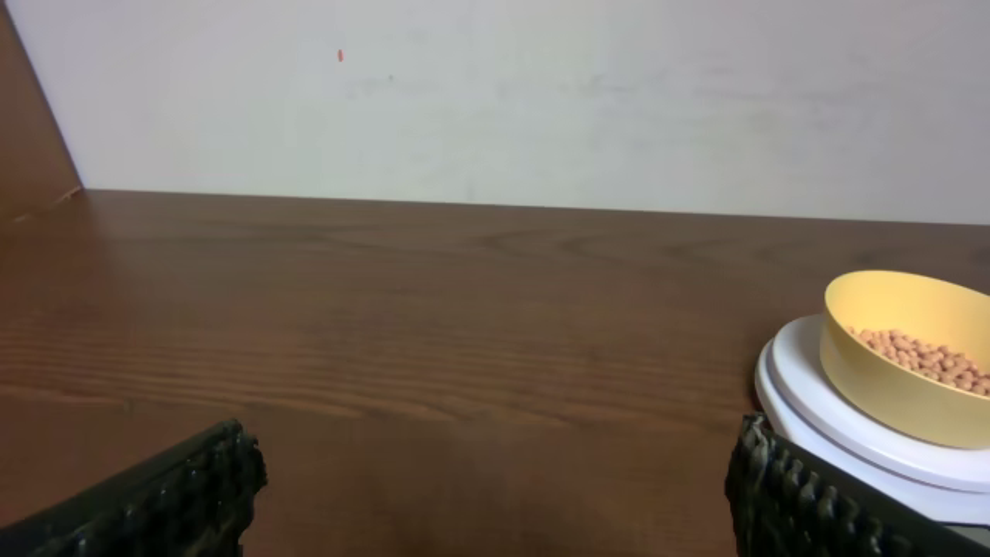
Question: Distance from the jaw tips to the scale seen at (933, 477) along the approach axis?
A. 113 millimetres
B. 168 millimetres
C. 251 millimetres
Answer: A.

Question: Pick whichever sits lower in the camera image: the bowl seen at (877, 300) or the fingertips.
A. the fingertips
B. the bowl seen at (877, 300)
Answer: A.

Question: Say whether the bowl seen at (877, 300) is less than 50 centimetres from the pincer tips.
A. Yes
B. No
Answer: A.

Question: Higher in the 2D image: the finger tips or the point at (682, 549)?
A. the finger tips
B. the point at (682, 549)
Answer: A.

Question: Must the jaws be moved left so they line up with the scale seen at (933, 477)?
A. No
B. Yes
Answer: A.

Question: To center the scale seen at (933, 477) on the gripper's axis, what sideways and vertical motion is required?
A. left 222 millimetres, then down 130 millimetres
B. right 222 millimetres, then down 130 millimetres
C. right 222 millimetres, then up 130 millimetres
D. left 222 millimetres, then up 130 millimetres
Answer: B.

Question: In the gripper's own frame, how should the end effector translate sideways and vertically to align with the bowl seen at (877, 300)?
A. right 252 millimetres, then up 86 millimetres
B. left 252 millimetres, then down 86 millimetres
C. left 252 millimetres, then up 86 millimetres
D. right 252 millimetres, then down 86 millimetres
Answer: D.

